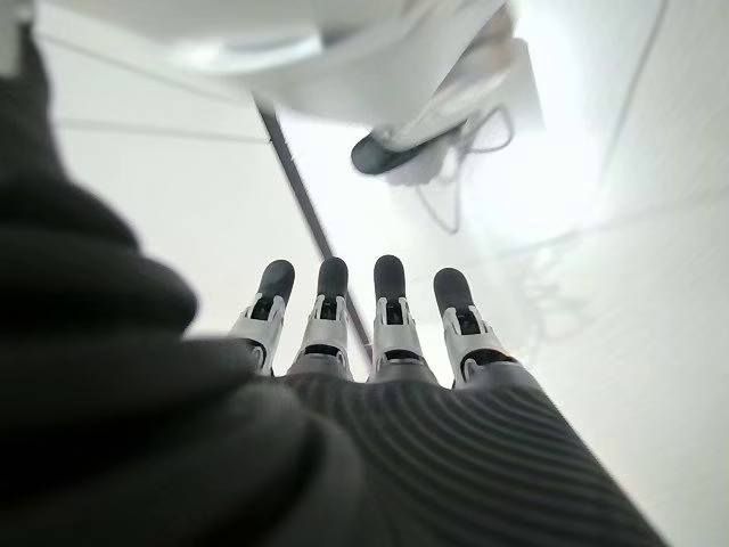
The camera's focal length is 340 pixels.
The vector from the surface at (281, 171) to the surface at (287, 177) has a length of 13 mm.
As the crow flies, the surface at (287, 215) to the surface at (350, 144) is 187 mm.
The surface at (418, 279) lies at roughly 586 mm from the camera.
The distance from the camera to the surface at (696, 130) is 376 mm.
